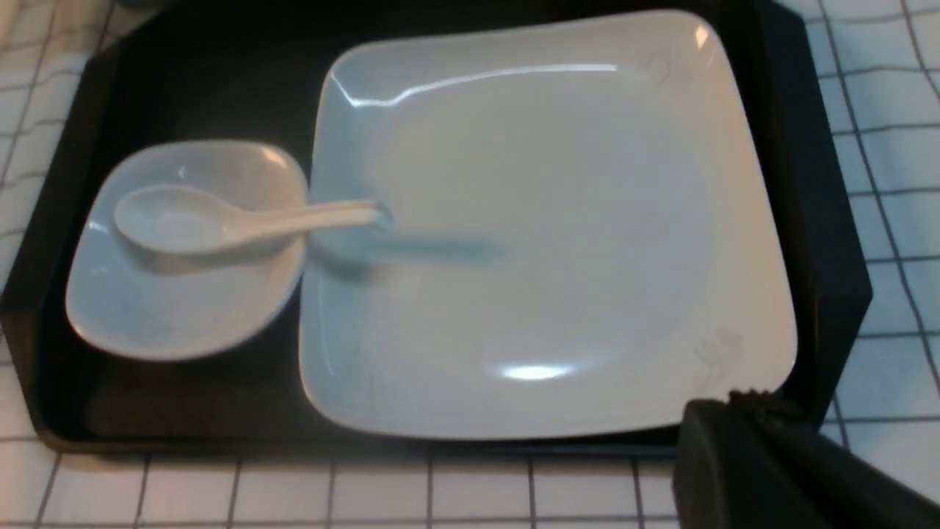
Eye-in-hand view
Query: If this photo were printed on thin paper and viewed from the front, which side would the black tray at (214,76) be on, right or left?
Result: left
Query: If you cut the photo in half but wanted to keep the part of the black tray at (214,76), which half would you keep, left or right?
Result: left
